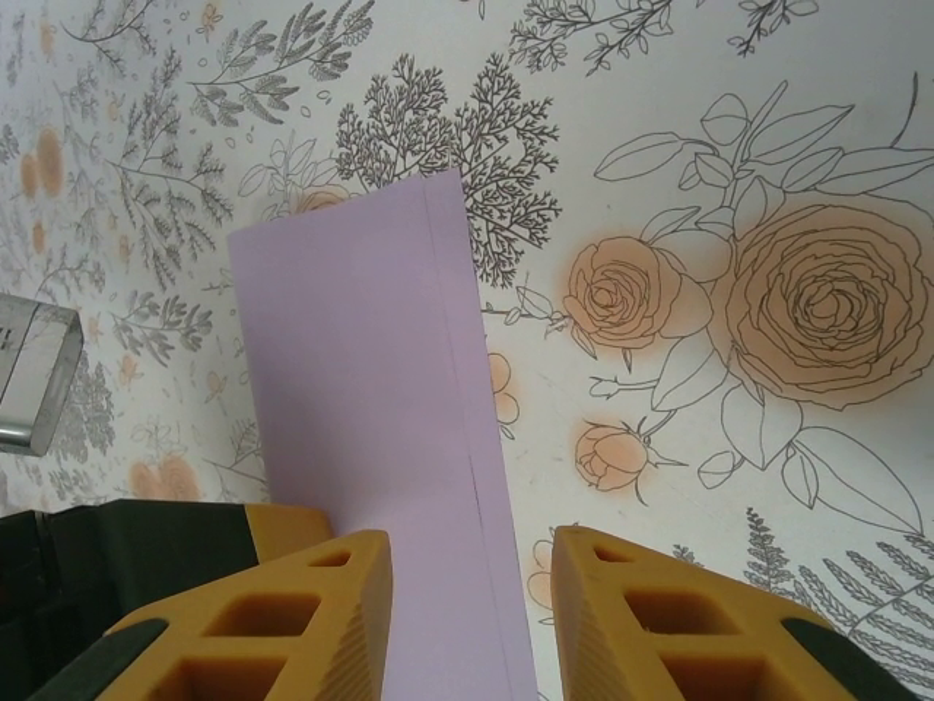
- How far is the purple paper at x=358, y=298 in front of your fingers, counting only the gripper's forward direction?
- Approximately 4.2 inches.
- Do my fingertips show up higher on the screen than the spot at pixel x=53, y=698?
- Yes.
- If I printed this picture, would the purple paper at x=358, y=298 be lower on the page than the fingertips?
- No.
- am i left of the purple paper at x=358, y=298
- No.
